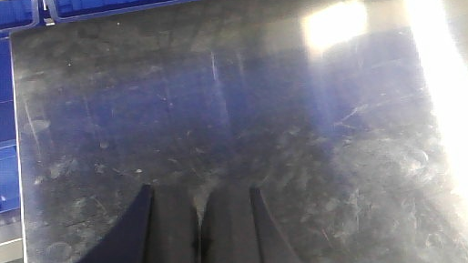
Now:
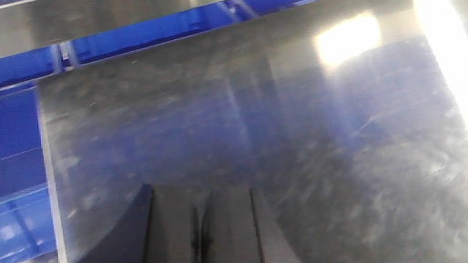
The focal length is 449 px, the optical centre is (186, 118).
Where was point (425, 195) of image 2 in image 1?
[401, 194]
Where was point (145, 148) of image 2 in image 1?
[121, 118]
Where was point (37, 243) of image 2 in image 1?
[0, 200]
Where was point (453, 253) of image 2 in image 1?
[423, 256]
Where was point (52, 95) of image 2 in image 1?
[27, 50]
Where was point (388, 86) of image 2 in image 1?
[376, 78]
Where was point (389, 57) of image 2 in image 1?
[379, 47]
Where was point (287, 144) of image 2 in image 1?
[268, 128]
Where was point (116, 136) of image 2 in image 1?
[91, 103]
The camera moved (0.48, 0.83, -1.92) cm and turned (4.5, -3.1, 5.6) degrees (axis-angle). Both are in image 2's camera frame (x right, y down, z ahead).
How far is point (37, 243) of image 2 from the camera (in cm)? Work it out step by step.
In image 1: (0, 200)
Lens distortion: small
With the camera's turn undone = (0, 200) rotated by (-4.5, 3.1, -5.6) degrees = (35, 252)
Disparity in y = 252 − 243 = 9 px, too small to triangulate
Depth by eye ≈ 81.3 cm
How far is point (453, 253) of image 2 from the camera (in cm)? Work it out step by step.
In image 1: (423, 256)
Lens distortion: small
With the camera's turn undone = (423, 256) rotated by (-4.5, 3.1, -5.6) degrees = (477, 274)
Disparity in x = 477 − 453 = 24 px
Pixels from centre = 477 − 186 = 291 px
Depth = (focal length × move right − pixels from centre × move ahead) / disparity = (449 × 0.48 − 291 × (-1.92)) / 24 = (215.52 − (-558.72)) / 24 = 774.24 / 24 = 32.3 cm
